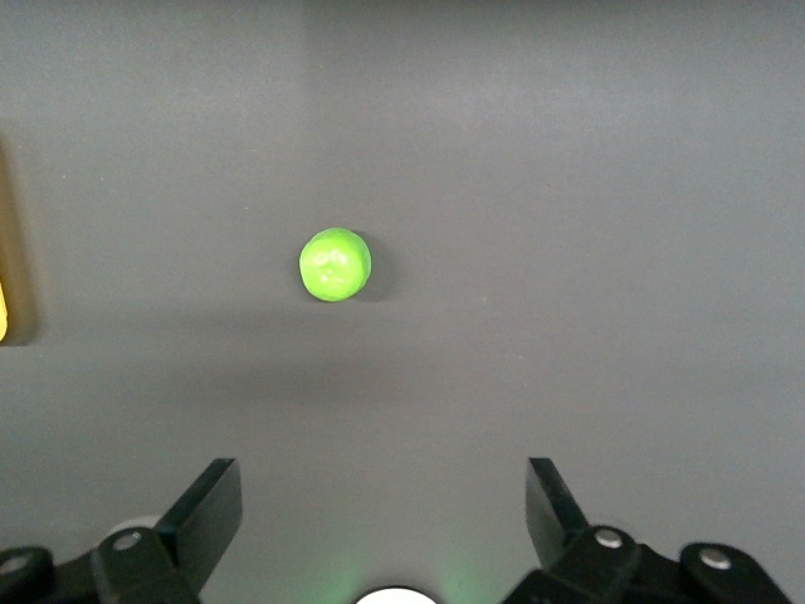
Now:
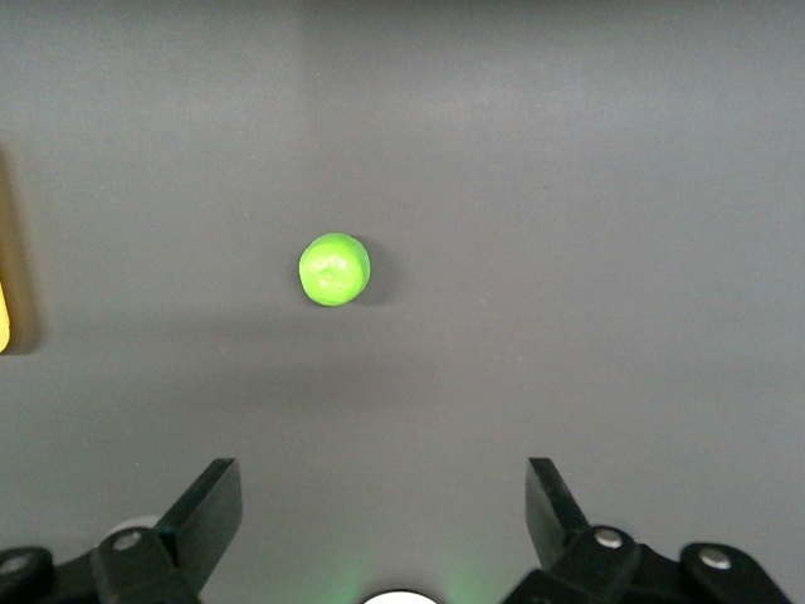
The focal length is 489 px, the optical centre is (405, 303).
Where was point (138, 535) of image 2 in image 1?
on the gripper
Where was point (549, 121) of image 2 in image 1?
[553, 118]
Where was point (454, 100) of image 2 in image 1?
[459, 95]
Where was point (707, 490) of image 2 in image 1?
[706, 491]
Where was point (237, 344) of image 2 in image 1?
[236, 338]
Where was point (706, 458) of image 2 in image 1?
[705, 459]
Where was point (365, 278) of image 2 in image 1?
[366, 274]
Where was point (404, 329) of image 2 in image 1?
[404, 325]
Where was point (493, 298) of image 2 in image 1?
[495, 296]
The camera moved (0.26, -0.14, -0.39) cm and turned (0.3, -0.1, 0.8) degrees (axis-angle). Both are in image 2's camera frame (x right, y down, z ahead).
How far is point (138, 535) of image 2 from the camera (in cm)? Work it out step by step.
Match in image 1: it moves with the camera, so can't triangulate
Estimated depth ≈ 11.0 cm
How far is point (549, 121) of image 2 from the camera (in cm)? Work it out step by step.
Match in image 1: (553, 118)
Lens distortion: small
Without the rotation = (553, 118) rotated by (-0.3, 0.1, -0.8) degrees = (551, 119)
Shift in x = 551 - 549 = 2 px, too small to triangulate
Estimated depth ≈ 52.4 cm
